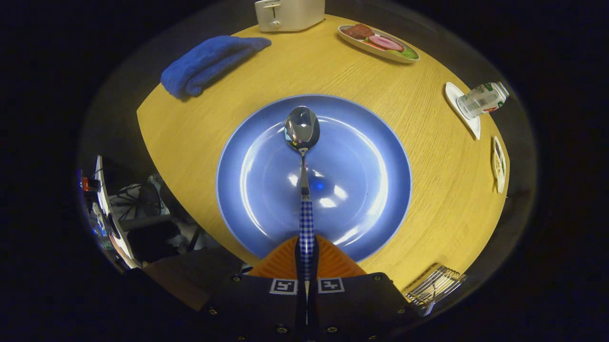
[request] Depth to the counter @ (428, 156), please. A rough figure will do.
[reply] ~0.18 m
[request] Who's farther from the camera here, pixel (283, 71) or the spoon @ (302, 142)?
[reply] Pixel (283, 71)
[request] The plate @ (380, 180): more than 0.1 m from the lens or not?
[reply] Yes
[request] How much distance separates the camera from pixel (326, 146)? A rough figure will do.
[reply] ~0.17 m
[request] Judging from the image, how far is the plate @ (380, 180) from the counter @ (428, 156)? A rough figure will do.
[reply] ~0.10 m
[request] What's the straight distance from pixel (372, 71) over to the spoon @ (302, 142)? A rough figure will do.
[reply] ~0.21 m
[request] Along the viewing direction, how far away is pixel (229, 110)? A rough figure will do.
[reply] ~0.18 m
